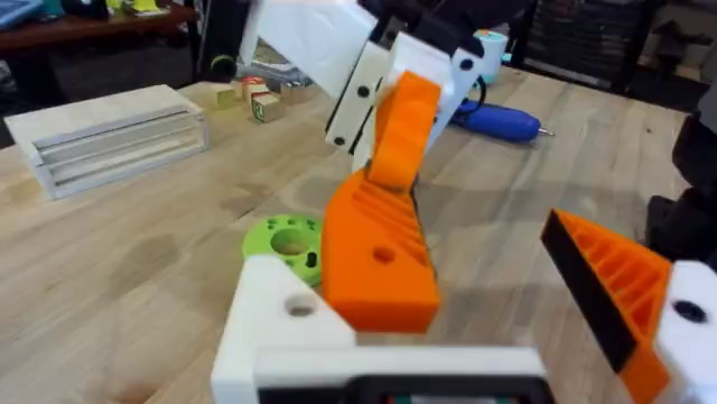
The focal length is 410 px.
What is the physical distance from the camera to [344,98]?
25.6 cm

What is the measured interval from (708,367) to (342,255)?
95 millimetres

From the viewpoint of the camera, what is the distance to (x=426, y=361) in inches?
4.69

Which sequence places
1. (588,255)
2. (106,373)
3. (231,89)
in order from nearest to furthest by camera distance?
1. (588,255)
2. (106,373)
3. (231,89)

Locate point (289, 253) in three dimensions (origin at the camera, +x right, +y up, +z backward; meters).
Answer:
(-0.064, -0.045, -0.394)

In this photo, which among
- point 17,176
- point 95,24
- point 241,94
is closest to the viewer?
point 17,176

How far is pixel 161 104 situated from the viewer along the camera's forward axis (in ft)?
1.67

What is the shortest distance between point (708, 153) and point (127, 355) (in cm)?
48.9

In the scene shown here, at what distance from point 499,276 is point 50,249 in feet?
1.38

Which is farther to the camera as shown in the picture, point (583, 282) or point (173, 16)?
point (173, 16)

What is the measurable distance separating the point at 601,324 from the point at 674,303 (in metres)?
0.02

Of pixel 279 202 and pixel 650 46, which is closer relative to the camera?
pixel 279 202

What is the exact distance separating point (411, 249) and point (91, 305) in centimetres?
31.2

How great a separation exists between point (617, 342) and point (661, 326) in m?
0.01

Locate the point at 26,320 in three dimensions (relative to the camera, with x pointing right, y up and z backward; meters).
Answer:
(-0.255, -0.088, -0.316)

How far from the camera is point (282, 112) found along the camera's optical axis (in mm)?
626

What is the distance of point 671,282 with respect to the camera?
122 mm

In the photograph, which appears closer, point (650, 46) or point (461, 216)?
point (461, 216)

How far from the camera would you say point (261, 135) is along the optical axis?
57.6cm

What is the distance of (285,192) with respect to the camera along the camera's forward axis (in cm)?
47.4

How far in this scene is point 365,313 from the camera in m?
0.12

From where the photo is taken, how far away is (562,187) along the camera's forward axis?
20.99 inches

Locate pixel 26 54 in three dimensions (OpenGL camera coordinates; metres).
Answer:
(-0.958, 0.441, -1.187)
